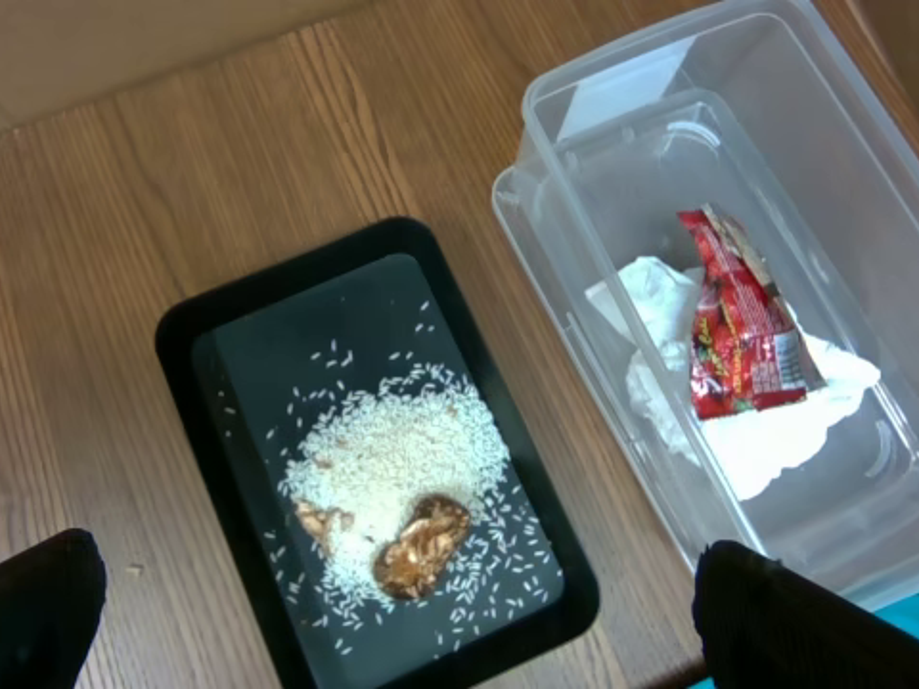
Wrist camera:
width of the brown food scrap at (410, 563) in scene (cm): 3.3
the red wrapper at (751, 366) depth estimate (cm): 35.9
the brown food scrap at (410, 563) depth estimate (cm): 38.0
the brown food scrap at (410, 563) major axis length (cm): 6.8
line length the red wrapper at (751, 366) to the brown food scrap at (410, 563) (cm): 23.3
